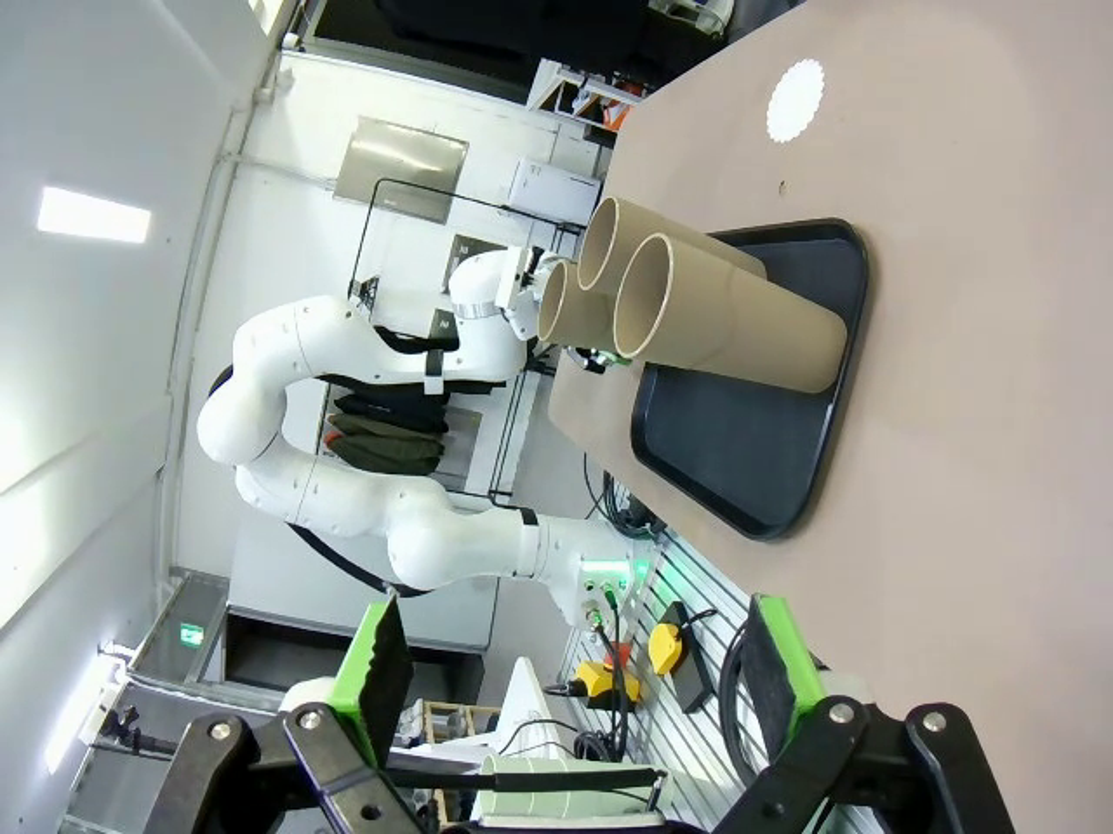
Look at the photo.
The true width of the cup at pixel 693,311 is 74 mm.
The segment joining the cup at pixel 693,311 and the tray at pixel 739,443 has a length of 206 mm.
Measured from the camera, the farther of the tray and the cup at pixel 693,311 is the tray.
